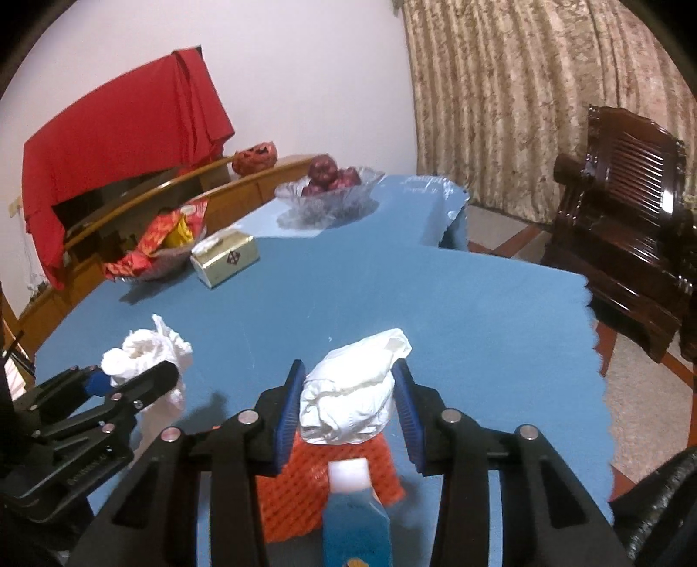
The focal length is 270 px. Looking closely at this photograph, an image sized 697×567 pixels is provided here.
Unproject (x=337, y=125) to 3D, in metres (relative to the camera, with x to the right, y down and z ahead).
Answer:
(-0.076, -1.244, 1.653)

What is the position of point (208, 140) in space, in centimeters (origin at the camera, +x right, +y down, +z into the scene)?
(-64.3, -72.0, 94.9)

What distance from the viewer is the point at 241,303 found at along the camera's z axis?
39.4 centimetres

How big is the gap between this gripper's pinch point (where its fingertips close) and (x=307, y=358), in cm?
16.6

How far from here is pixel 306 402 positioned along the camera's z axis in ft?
0.360

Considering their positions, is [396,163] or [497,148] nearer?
[497,148]

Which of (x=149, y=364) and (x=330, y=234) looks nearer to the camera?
(x=149, y=364)

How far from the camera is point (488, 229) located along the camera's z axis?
1592 mm

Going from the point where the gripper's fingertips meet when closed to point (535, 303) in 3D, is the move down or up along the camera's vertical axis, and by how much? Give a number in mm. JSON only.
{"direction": "up", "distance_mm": 29}

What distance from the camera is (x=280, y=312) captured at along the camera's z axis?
1.180ft

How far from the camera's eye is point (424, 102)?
6.019ft

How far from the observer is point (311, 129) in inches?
61.35

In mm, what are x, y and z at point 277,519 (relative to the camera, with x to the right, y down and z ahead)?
(-50, 157, 136)

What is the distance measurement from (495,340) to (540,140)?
1.917 m

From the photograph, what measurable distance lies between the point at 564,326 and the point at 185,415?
0.455 m

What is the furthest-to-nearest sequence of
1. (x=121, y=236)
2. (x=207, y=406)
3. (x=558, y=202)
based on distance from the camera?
(x=558, y=202) → (x=121, y=236) → (x=207, y=406)

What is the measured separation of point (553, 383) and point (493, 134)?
2.066m

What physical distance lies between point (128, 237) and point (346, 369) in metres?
1.669

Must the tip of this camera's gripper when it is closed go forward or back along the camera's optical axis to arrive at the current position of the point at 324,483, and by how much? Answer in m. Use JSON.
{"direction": "forward", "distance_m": 0.032}

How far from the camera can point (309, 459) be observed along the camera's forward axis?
0.176 metres

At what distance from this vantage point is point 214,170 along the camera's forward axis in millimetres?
1200

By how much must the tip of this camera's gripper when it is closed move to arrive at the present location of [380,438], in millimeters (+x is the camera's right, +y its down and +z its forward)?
(24, 71, 55)

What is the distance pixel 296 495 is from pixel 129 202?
48.45 inches

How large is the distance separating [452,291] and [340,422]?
0.275 m

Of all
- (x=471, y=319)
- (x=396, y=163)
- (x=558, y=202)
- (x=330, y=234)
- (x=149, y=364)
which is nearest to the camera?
(x=149, y=364)

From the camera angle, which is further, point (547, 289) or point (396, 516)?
point (547, 289)

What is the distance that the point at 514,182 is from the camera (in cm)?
160.9
